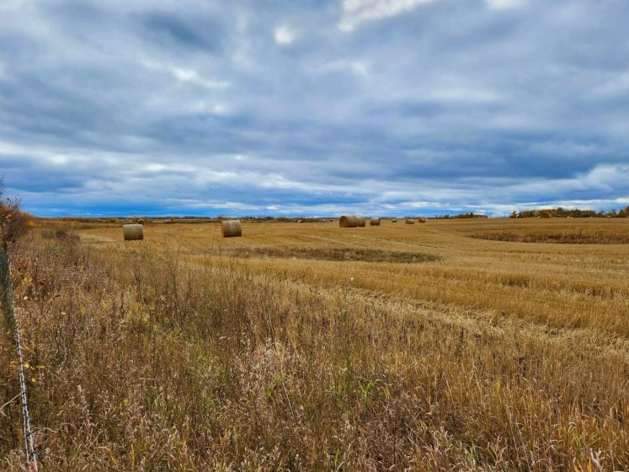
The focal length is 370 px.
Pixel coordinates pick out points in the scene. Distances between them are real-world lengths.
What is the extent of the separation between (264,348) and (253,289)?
3388 millimetres

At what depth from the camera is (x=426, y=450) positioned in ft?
9.32

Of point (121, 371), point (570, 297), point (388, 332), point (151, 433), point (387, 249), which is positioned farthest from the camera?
point (387, 249)

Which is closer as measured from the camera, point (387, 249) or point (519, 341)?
point (519, 341)

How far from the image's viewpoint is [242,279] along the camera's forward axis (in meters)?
8.40

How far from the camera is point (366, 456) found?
284 centimetres

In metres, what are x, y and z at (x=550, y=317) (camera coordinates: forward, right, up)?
(7.56, 4.73, -1.64)

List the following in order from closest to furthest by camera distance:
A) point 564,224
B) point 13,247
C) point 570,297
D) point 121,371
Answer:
point 121,371 → point 570,297 → point 13,247 → point 564,224

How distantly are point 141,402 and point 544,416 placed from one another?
3.40 metres

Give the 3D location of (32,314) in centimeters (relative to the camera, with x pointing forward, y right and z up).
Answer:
(468, -367, -103)

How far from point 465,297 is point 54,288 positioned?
29.4ft

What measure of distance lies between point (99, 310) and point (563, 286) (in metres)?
12.0

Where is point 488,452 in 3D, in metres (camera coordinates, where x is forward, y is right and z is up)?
(2.79, 1.30, -1.62)

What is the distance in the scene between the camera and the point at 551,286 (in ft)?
36.6

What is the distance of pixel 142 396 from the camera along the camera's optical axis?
3213 mm

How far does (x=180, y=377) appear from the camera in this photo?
377 centimetres

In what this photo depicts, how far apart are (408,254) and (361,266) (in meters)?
8.73

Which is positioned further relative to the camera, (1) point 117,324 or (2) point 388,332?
(2) point 388,332

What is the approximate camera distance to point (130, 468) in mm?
2529

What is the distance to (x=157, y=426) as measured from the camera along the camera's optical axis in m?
2.83

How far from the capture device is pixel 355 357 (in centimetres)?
428

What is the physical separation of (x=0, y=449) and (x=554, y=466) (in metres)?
4.11

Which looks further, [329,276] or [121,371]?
[329,276]
